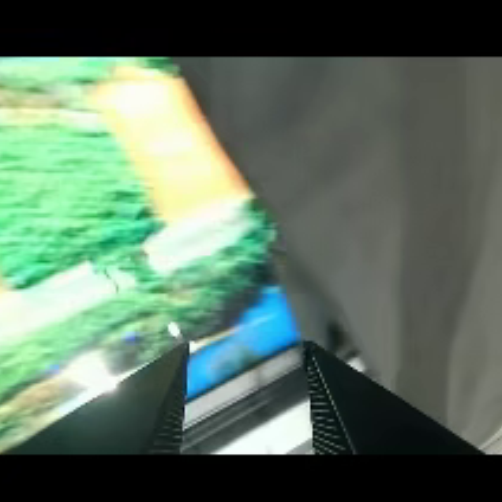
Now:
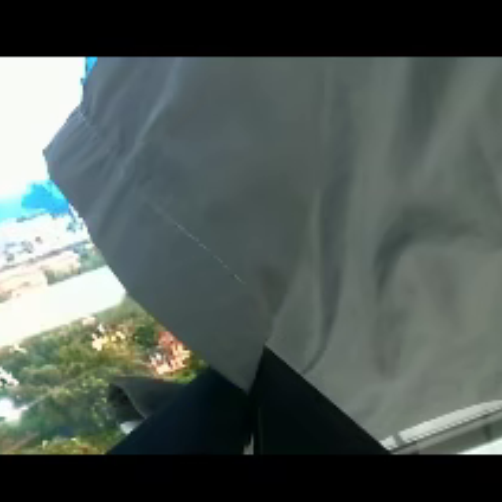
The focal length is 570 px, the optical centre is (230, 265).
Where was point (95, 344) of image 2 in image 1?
out of view
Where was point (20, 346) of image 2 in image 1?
out of view
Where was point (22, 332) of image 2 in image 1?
out of view
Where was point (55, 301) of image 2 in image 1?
out of view
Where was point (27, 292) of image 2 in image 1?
out of view
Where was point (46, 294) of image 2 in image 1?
out of view
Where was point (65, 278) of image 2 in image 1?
out of view
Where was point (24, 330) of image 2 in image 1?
out of view
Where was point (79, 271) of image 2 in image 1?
out of view
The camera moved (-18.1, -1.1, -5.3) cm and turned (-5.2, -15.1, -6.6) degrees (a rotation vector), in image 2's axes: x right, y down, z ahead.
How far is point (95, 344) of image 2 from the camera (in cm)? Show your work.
In image 1: out of view, so can't triangulate
Depth by eye: about 27.7 cm
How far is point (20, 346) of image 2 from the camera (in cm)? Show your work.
In image 1: out of view, so can't triangulate
Depth by eye: about 27.1 cm
